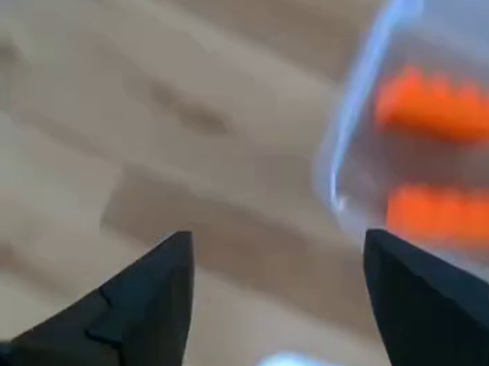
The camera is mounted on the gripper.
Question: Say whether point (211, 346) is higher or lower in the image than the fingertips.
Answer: lower

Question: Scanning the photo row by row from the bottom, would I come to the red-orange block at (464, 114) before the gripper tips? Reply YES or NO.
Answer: NO

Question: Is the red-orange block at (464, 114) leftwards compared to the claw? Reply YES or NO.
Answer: NO

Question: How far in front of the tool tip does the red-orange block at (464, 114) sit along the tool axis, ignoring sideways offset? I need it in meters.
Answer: 0.136 meters

